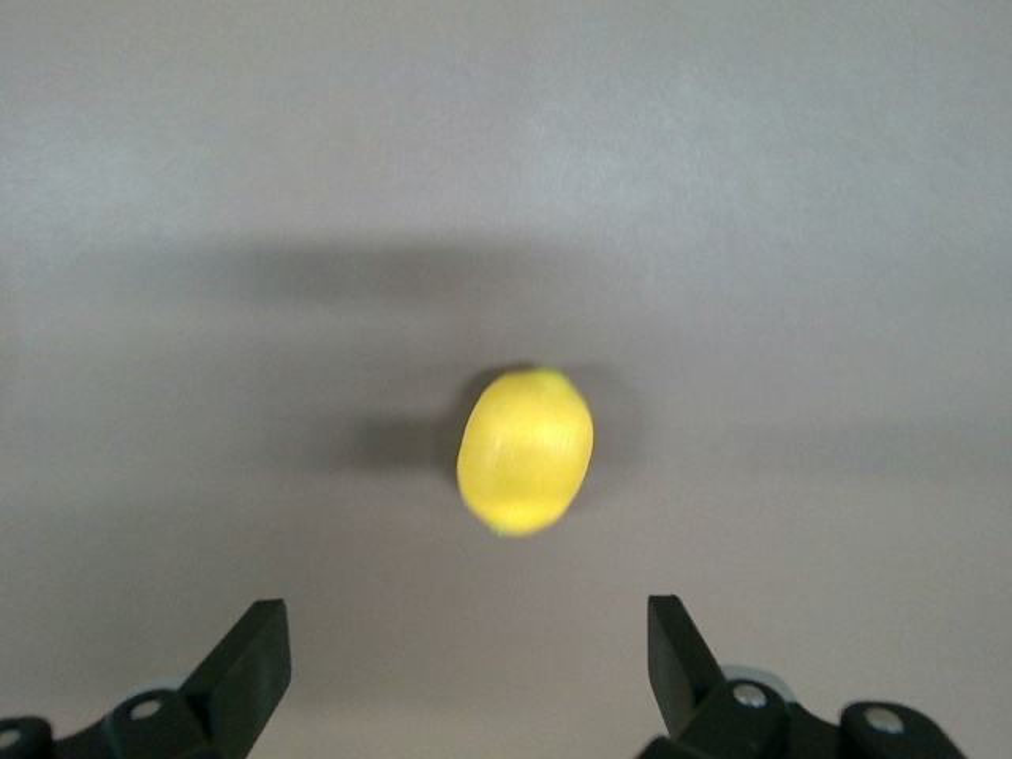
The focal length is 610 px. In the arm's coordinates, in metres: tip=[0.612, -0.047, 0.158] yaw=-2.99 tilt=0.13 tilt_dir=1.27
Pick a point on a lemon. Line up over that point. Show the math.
Lemon: at (528, 434)
Where the gripper would land: (497, 456)
Offset right in the image ~ 0.014 m
Offset up in the image ~ 0.010 m
Image right, in the arm's axes = (cos(yaw), sin(yaw)) = (cos(-2.99), sin(-2.99)) = (-0.989, -0.151)
Image up, in the arm's axes = (-sin(yaw), cos(yaw)) = (0.151, -0.989)
Move = offset right * image right + offset up * image up = 0.014 * (-0.989, -0.151) + 0.010 * (0.151, -0.989) = (-0.012, -0.012) m
New position = tip + move = (0.612, -0.047) + (-0.012, -0.012) = (0.600, -0.059) m
Length of the move = sqrt((-0.012)**2 + (-0.012)**2) = 0.017 m
Lined up before moving (within 0.02 m)? 0.017 < 0.02, so yes
